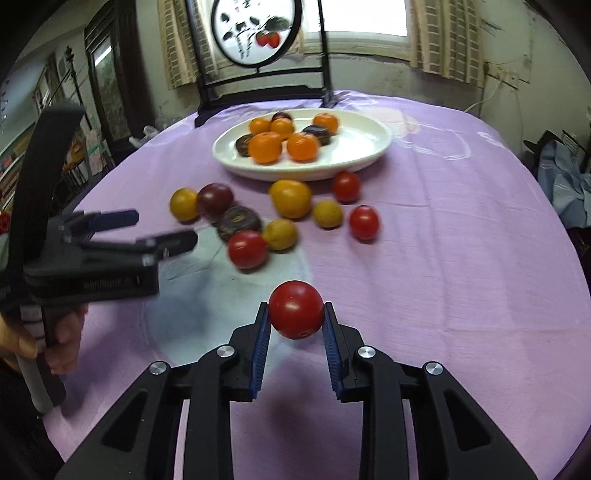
When you look at this picture and think about how far things are from the camera, which would you say is nearer, the white oval plate or the orange located at (x=265, y=147)?
(a) the white oval plate (b) the orange
b
Can you estimate how wide the small yellow fruit located at (x=327, y=212) actually is?
(a) 1 inch (b) 2 inches
a
how far away is the dark fruit located at (x=216, y=197) from the camera in this shot
(a) 17 inches (b) 8 inches
b
